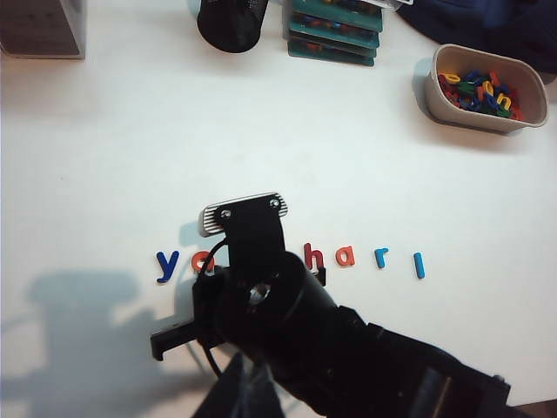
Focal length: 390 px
Query: How much more remote from the camera is the cream bowl at (435, 96) than pixel (221, 304)? Answer in centimeters. Round it. Say it as you would aloud.
Result: thirty centimetres
Query: How much more remote from the camera is pixel (472, 162) than pixel (387, 350)? Answer in centimeters. Round it. Say it as you would aloud.
Result: thirty-four centimetres
Query: How much more remote from the camera is pixel (229, 77) than pixel (62, 250)? Answer in centimeters. Round it. Say it as you would aloud.
Result: twelve centimetres
